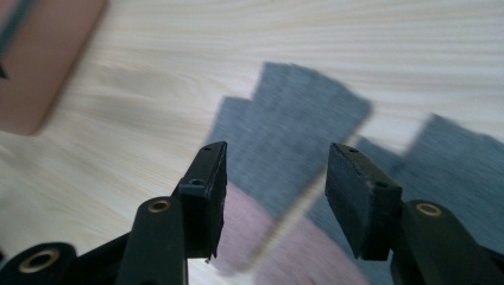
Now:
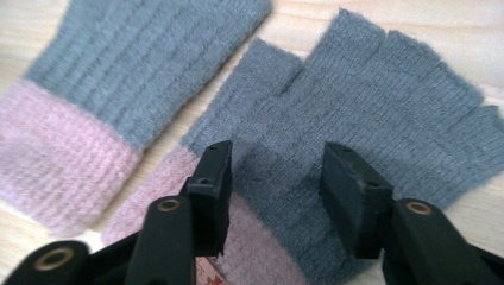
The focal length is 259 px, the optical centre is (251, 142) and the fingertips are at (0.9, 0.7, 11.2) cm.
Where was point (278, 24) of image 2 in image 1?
[377, 122]
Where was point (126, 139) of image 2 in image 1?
[265, 210]
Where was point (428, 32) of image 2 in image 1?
out of view
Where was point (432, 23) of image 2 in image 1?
out of view
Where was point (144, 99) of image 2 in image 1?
[279, 182]
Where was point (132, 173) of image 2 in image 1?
[271, 235]
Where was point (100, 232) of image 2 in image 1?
[250, 276]
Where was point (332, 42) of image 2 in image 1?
[425, 141]
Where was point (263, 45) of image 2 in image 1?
[366, 143]
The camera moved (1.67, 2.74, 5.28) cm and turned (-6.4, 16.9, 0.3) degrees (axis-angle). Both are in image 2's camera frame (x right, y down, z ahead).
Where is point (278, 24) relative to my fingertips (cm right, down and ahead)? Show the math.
Same point in image 1: (377, 122)
Lens distortion: small
Without the rotation = (377, 122) rotated by (6.4, -16.9, -0.3) degrees = (293, 95)
Shift in y = 95 − 24 = 71 px
Pixels from centre = 95 − 142 = -47 px
Depth = (focal length × move down − pixels from centre × move ahead) / shift = (259 × 2.74 − (-47) × 5.28) / 71 = (709.66 − (-248.16)) / 71 = 957.82 / 71 = 13.5 cm
Right of the camera = (x − centre x) × depth / focal length = (278 − 251) × 13.5 / 259 = 1.4 cm
Down from the camera = (y − centre y) × depth / focal length = (24 − 142) × 13.5 / 259 = -6.2 cm
From the fingertips = (right, down, depth) − fingertips = (1.4, -6.2, 13.5) − (0.9, 0.7, 11.2) = (0.5, -6.9, 2.3) cm
Would closing now pinch that exact spot? no
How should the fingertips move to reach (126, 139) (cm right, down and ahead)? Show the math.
Same point in image 1: (265, 210)
Lens distortion: small
Without the rotation = (265, 210) rotated by (6.4, -16.9, -0.3) degrees = (188, 181)
Shift in x = 188 − 126 = 62 px
Pixels from centre = 188 − 251 = -63 px
Depth = (focal length × move right − pixels from centre × move ahead) / shift = (259 × 1.67 − (-63) × 5.28) / 62 = (432.53 − (-332.64)) / 62 = 765.17 / 62 = 12.3 cm
Right of the camera = (x − centre x) × depth / focal length = (126 − 251) × 12.3 / 259 = -5.9 cm
Down from the camera = (y − centre y) × depth / focal length = (139 − 142) × 12.3 / 259 = -0.1 cm
From the fingertips = (right, down, depth) − fingertips = (-5.9, -0.1, 12.3) − (0.9, 0.7, 11.2) = (-6.8, -0.8, 1.1) cm
Would closing now pinch that exact spot? no
